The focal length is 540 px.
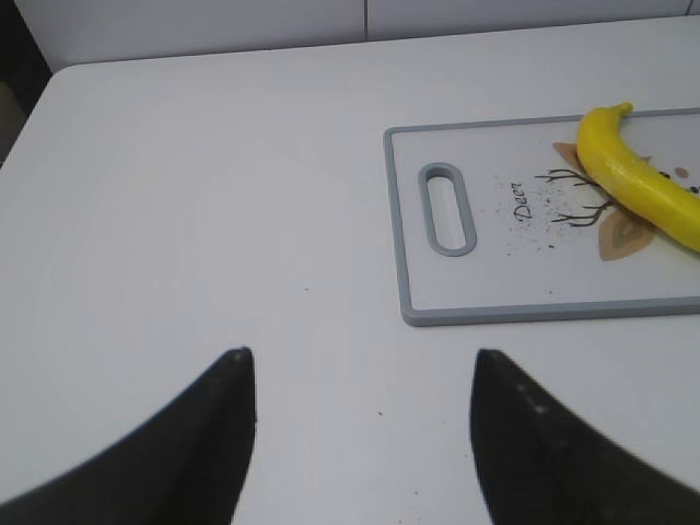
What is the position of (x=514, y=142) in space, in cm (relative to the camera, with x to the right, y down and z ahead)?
(15.5, -9.9, 51.7)

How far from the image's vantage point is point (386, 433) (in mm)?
351

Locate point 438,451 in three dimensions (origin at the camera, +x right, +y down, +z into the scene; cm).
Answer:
(5.4, 13.0, 34.2)

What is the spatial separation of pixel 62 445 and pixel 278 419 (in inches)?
5.60

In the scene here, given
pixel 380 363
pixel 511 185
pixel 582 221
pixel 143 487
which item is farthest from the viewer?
pixel 511 185

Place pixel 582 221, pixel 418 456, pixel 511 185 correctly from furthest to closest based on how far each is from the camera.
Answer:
1. pixel 511 185
2. pixel 582 221
3. pixel 418 456

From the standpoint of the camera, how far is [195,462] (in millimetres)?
83

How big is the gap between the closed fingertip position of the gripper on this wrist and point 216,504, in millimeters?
39

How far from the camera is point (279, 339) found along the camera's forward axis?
15.73 inches

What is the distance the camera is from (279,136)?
1.804 feet

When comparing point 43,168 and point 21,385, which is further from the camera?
point 43,168

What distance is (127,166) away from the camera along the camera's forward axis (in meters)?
0.533

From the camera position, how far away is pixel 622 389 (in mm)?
361

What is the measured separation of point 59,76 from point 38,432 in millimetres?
452

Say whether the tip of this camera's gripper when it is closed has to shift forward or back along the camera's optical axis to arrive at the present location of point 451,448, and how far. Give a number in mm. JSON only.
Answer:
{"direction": "forward", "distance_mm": 222}

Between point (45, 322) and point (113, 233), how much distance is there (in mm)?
94

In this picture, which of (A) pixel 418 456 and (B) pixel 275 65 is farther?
(B) pixel 275 65

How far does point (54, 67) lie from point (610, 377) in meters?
0.693

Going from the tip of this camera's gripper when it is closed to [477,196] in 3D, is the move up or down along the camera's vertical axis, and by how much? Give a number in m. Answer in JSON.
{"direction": "up", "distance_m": 0.076}

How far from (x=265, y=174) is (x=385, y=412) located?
10.27 inches

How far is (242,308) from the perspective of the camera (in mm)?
418

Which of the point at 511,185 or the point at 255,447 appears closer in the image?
the point at 255,447

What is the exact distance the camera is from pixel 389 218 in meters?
0.470

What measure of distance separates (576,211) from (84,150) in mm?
477

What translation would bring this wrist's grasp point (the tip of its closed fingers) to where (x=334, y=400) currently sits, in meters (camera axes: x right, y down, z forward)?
(-0.015, 0.073, 0.247)

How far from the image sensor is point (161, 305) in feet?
1.393

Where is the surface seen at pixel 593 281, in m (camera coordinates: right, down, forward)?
(0.182, 0.027, 0.410)
